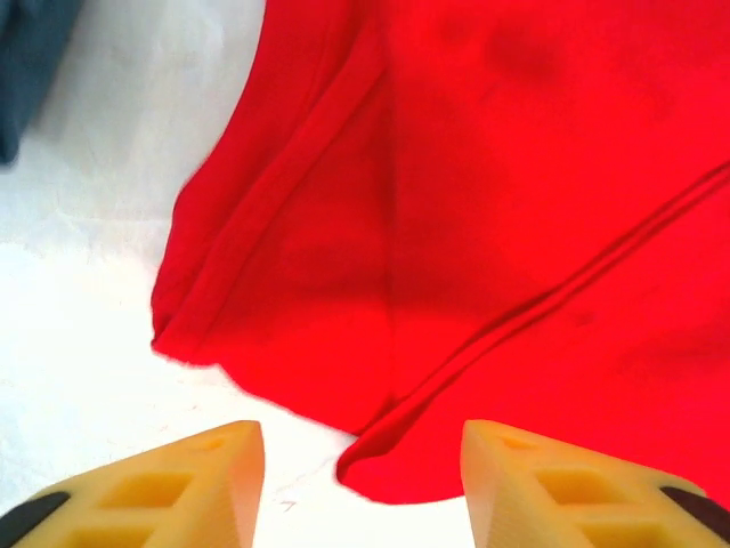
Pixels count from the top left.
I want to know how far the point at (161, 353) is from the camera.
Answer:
6 inches
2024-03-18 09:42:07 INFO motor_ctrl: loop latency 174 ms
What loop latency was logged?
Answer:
The logged loop latency was 174 ms.
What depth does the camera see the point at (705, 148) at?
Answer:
5 inches
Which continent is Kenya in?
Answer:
Kenya is in Africa.
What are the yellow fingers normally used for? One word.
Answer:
Gripping
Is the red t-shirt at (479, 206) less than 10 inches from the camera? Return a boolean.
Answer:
true
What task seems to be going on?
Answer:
The robot or hand-held gripper seems to be handling a piece of cloth, perhaps to fold it.
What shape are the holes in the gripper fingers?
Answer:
The holes look roughly four-sided.
